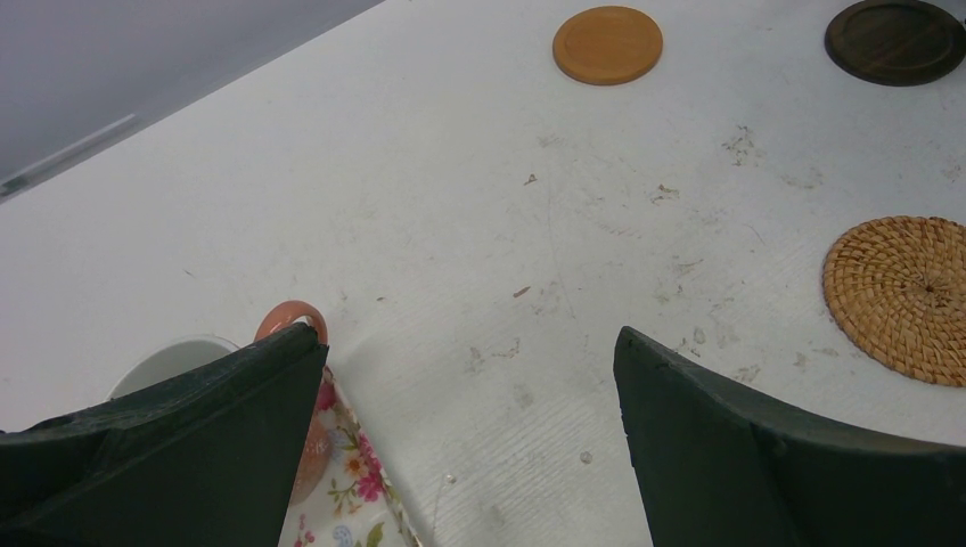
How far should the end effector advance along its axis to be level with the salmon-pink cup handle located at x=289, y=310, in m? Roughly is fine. I'd say 0.07 metres.
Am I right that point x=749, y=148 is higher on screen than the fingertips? Yes.
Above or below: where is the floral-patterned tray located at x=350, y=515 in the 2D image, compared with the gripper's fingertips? The floral-patterned tray located at x=350, y=515 appears below the gripper's fingertips in the 2D image.
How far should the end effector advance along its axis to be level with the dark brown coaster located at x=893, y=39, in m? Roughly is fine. I'd say 0.29 metres.
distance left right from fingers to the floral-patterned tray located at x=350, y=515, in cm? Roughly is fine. For the floral-patterned tray located at x=350, y=515: 7 centimetres left.
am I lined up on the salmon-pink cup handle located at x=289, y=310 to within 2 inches No.
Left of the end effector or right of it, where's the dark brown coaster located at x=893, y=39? The answer is right.
